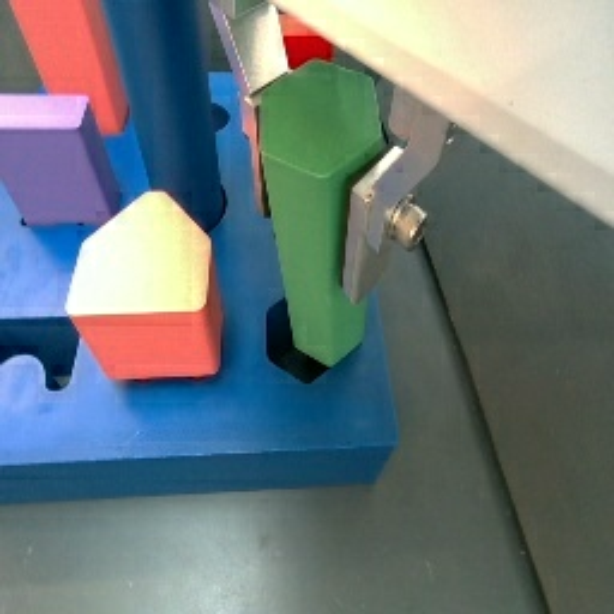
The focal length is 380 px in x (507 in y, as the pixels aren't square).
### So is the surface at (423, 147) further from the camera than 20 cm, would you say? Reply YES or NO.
NO

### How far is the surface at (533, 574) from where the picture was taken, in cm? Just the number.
20.3

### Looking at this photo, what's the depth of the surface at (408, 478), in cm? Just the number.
22.2

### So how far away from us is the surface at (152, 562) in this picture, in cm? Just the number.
19.5

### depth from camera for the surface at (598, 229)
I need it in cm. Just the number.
21.1

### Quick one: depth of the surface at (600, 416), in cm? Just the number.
19.2

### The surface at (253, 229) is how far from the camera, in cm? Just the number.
23.0

